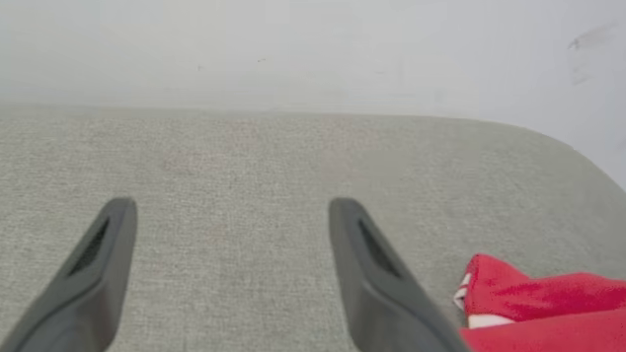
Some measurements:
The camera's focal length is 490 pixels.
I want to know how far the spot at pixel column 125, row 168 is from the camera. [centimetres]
31.1 centimetres
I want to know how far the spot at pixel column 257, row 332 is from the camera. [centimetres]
22.4 centimetres
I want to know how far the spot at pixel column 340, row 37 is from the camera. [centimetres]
54.9 centimetres
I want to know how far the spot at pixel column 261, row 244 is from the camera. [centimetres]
27.1 centimetres
